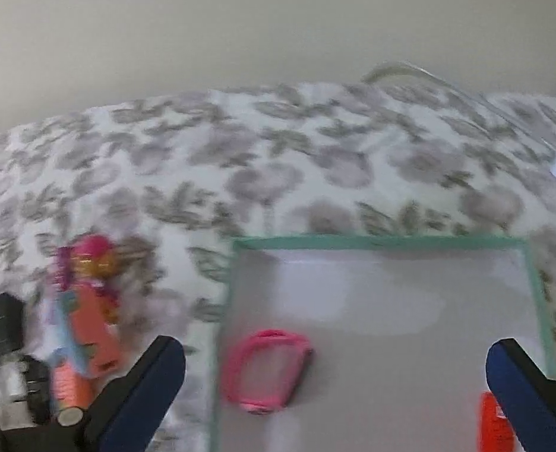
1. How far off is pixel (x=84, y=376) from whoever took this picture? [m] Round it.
0.25 m.
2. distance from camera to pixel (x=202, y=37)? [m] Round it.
0.42 m.
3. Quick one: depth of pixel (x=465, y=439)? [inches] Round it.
8 in.
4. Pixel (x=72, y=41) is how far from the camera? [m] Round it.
0.42 m.
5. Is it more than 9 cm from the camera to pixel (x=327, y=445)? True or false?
True.
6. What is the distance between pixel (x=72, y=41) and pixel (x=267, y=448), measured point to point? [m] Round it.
0.55 m.
